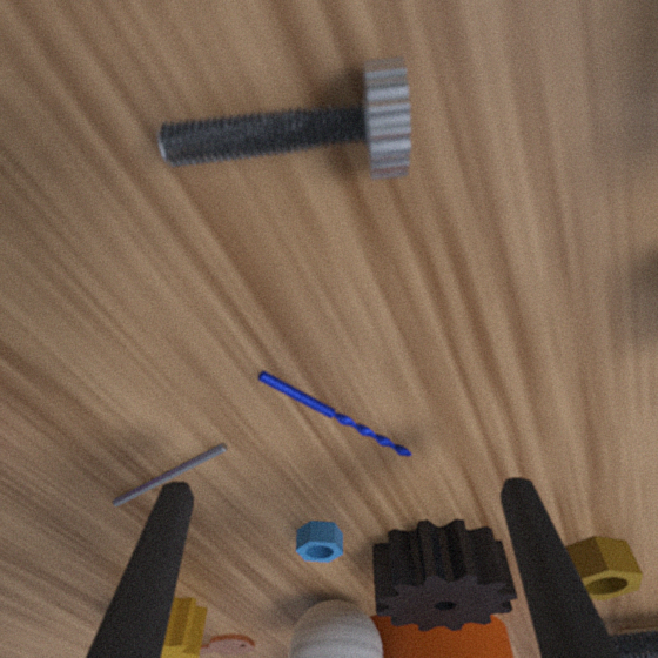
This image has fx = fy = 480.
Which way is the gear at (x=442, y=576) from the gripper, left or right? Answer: right
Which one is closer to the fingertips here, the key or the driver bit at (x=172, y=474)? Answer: the driver bit
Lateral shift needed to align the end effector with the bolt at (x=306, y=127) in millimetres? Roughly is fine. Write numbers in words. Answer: left by eight millimetres
